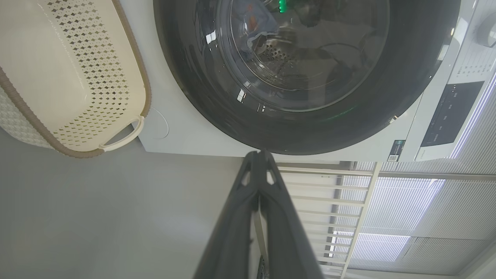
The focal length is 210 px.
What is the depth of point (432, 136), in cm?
42.8
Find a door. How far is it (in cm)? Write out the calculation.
Pixel: (183, 54)
Opposite edges: (166, 62), (437, 62)
Apparent size = 437 - 166 = 271 px
True size ≈ 44.0 cm
Depth = focal length · true size / apparent size = 210 · 44.0 / 271 = 34.1 cm
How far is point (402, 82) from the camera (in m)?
0.34
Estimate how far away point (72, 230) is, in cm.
40.0
